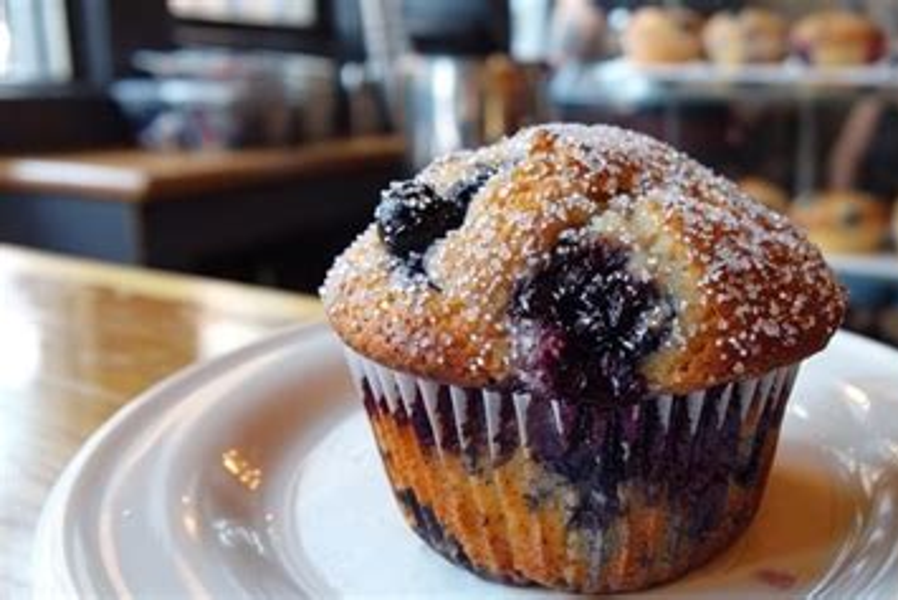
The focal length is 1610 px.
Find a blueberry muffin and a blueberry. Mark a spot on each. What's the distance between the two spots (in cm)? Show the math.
Blueberry muffin: at (580, 353), depth ≈ 24.1 cm
Blueberry: at (585, 325), depth ≈ 24.3 cm
Difference across the image ≈ 0.4 cm
Depth difference = 24.3 - 24.1 = 0.2 cm
Straight-line distance = √(difference across the image² + depth difference²) = √(0.4² + 0.2²) = 0.4 cm
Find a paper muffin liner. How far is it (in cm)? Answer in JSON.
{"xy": [575, 477], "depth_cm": 25.4}
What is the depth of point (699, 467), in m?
0.261
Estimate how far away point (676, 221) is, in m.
0.257
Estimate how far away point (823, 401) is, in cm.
31.2
